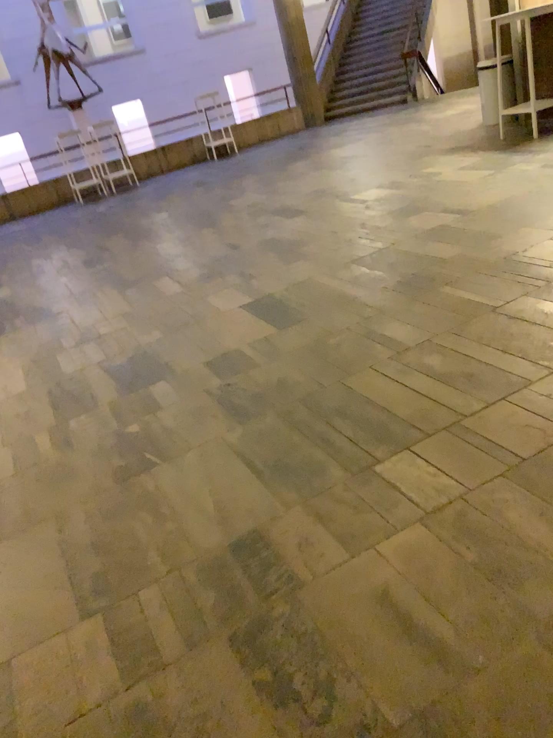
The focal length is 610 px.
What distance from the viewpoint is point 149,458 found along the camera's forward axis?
7.70ft

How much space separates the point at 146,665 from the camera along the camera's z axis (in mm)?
1489

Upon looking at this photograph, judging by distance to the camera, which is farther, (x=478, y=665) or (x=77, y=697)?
(x=77, y=697)

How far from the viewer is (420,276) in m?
3.37

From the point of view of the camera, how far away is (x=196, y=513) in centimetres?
198

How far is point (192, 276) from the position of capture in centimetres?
444

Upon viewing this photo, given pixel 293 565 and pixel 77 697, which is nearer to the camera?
pixel 77 697

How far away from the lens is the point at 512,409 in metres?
2.06

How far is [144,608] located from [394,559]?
687 millimetres

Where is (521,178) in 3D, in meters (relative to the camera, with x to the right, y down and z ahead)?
(1.92, -1.42, 4.76)

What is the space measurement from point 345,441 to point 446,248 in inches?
77.9

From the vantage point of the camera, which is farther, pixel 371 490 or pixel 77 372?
pixel 77 372

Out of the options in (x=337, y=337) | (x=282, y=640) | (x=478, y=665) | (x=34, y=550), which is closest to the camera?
(x=478, y=665)

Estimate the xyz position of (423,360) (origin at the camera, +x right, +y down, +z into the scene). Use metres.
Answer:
(0.61, 0.00, 2.53)

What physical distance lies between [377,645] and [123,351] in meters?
2.43

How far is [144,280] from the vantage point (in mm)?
4707

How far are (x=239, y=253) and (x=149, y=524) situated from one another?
3.04 meters

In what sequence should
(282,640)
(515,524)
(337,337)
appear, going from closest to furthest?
(282,640) → (515,524) → (337,337)

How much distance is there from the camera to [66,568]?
1889mm

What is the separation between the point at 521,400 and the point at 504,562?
734 mm

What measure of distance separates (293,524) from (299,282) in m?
2.18

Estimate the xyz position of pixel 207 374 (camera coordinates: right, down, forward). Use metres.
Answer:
(-0.32, 0.07, 2.90)

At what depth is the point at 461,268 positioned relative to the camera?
334cm
